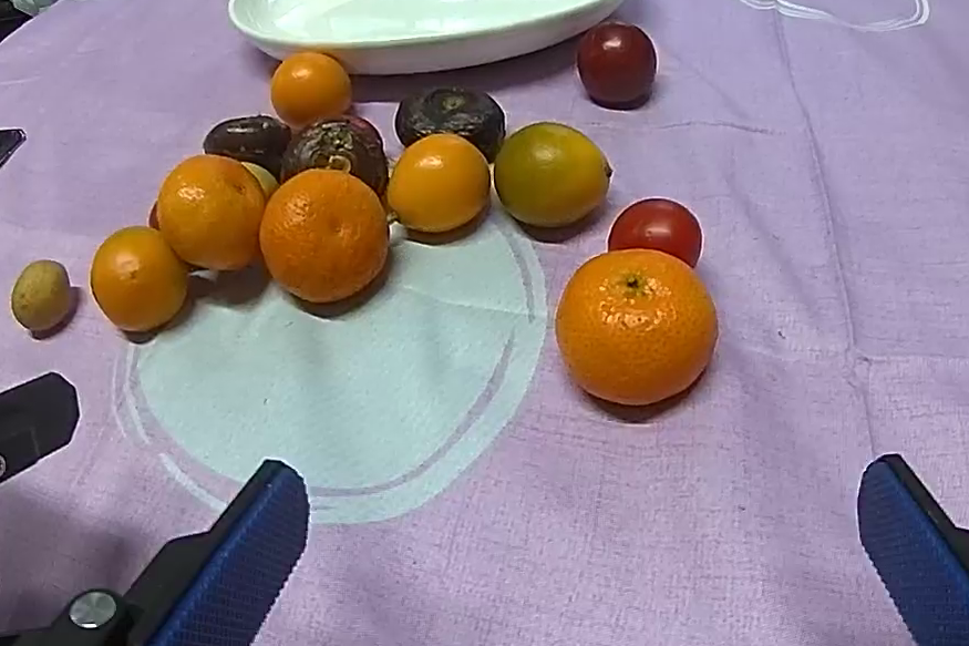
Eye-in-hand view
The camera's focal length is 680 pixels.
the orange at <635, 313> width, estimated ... 4.4 centimeters
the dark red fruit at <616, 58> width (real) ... 3.8 centimeters
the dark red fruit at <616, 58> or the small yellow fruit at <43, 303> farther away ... the dark red fruit
